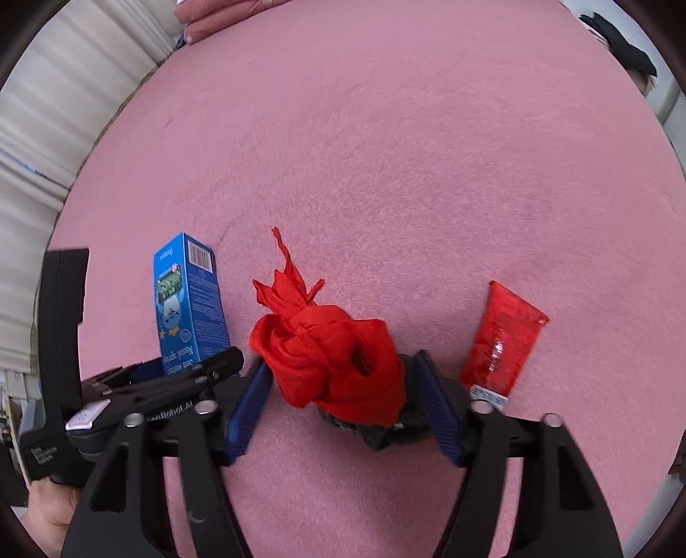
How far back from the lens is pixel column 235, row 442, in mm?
64 millimeters
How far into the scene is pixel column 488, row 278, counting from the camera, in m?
0.160 meters
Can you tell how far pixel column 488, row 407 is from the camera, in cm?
7.2 centimeters
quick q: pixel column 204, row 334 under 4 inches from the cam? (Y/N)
N
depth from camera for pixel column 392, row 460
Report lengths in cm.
14.9 centimeters
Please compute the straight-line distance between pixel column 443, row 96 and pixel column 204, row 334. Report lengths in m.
0.313 meters
